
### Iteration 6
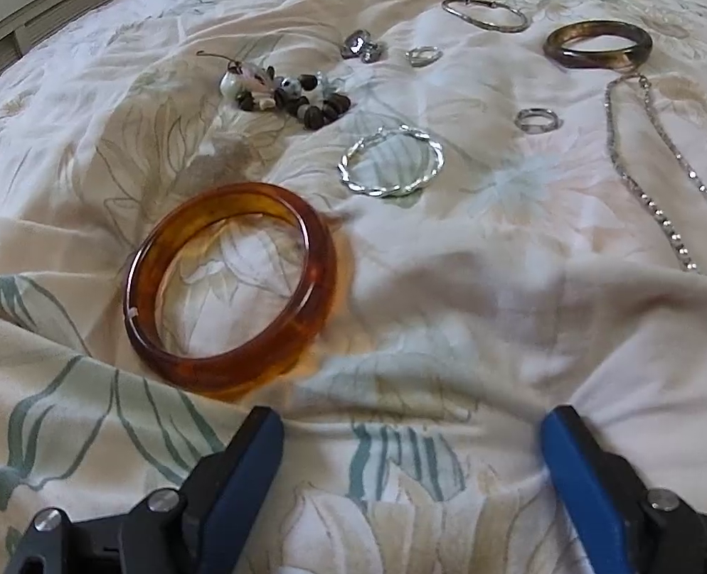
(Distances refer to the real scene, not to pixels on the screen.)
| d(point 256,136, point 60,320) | 11.6 cm. |
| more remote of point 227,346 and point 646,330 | Point 227,346. |

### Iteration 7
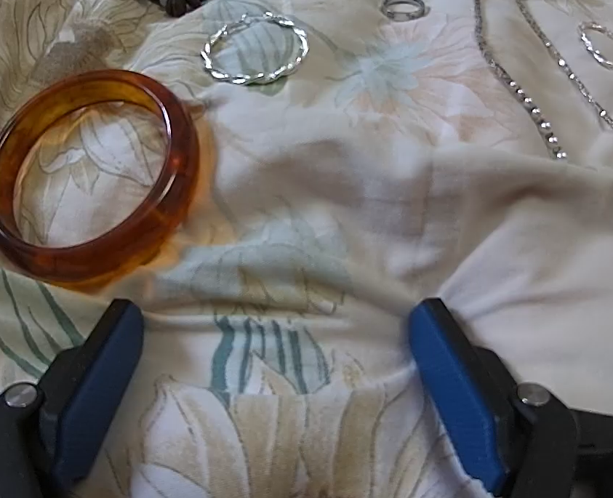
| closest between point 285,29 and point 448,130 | Point 448,130. |

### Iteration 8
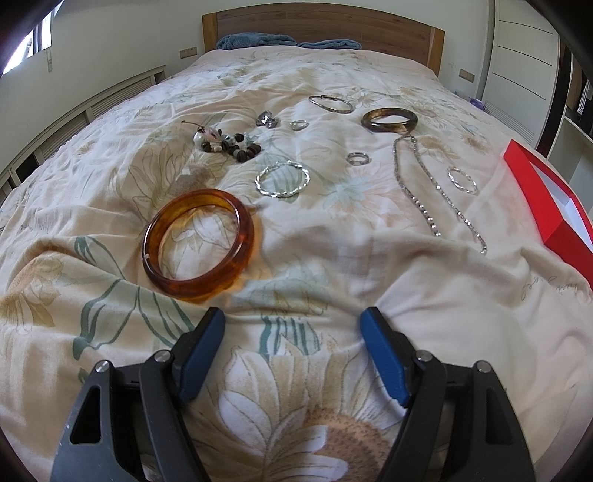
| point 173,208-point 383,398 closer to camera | Point 383,398. |
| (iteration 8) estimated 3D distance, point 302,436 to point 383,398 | 3.9 cm. |

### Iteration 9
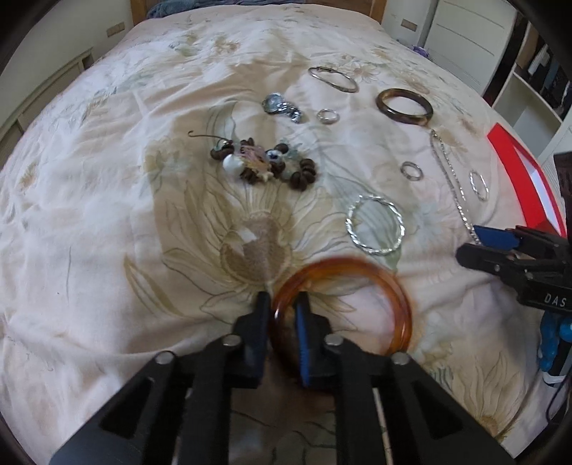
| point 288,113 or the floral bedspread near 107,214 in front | The floral bedspread near 107,214. |
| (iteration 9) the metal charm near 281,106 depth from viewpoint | 18.4 cm. |
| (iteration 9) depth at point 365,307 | 10.8 cm. |
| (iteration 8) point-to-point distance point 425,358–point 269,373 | 6.2 cm. |
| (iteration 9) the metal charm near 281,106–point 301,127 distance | 4.0 cm. |
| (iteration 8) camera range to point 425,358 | 6.7 cm. |
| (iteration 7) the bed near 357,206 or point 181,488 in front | Point 181,488. |
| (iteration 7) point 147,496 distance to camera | 8.0 cm. |
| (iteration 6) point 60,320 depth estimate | 11.8 cm. |
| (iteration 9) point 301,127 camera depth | 17.0 cm. |
